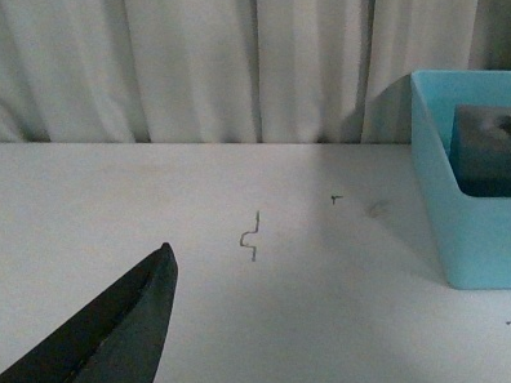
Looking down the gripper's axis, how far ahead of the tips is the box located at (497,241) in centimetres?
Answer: 22.8 centimetres
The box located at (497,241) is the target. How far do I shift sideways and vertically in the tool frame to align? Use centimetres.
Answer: right: 12.1 centimetres, then down: 19.2 centimetres
